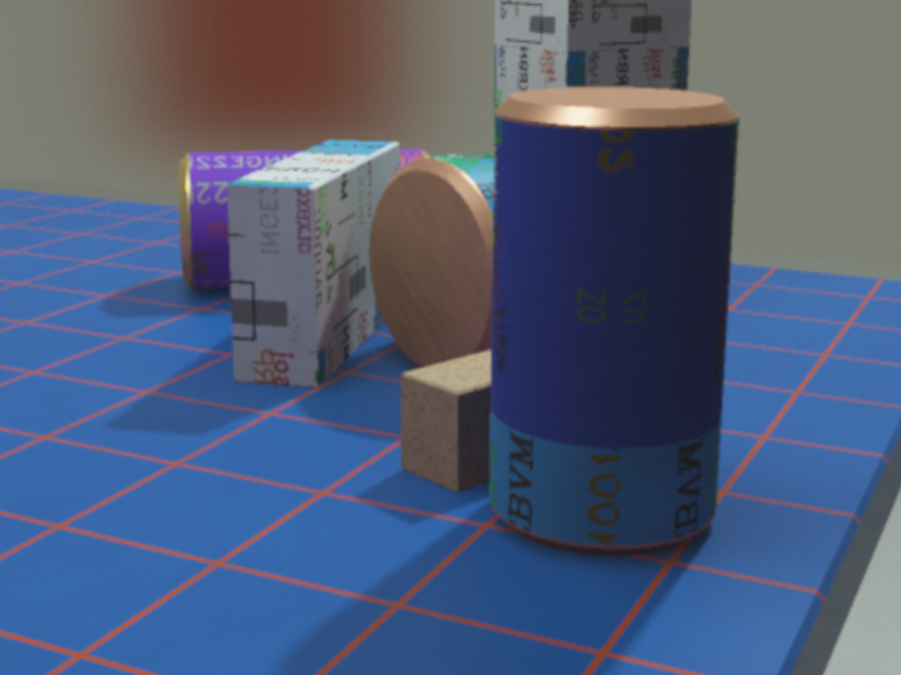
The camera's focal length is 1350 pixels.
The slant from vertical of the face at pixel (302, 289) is 0°.
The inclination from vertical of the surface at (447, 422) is 0°.
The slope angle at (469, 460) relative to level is 90°.
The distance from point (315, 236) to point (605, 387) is 0.17m.
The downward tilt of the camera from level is 16°.
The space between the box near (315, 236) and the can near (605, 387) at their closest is 0.12m.
